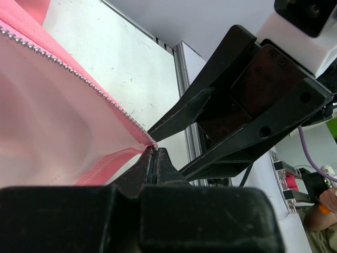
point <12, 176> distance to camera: 179 mm
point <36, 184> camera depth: 193 mm
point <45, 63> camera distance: 160 mm
